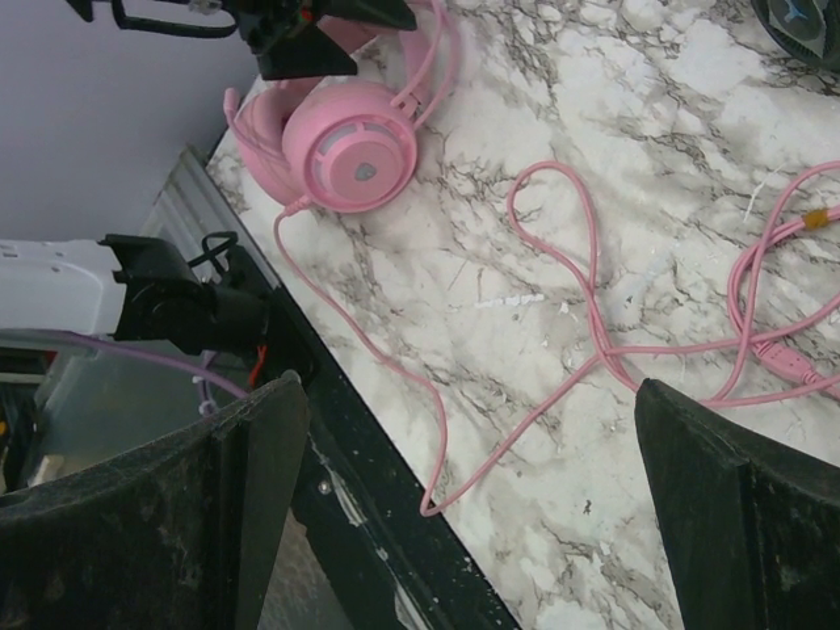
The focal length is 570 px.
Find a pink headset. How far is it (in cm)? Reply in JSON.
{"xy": [324, 138], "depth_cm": 41.4}
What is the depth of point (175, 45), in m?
0.625
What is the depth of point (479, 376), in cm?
42.5
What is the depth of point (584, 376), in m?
0.380
